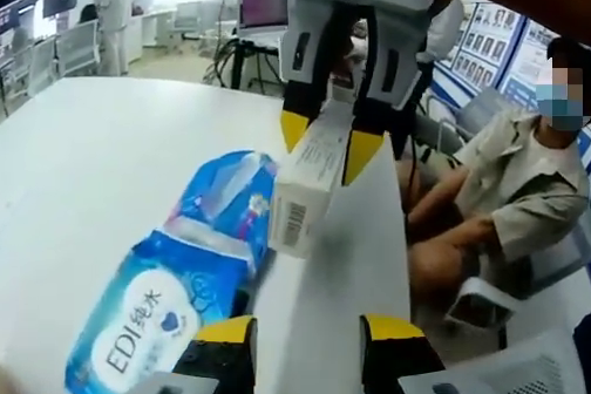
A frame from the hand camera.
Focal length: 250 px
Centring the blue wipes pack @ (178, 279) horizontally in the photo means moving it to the right.
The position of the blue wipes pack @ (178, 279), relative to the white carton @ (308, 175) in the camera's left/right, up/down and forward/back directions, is 10.5 cm to the left, 7.4 cm down and 5.1 cm forward.
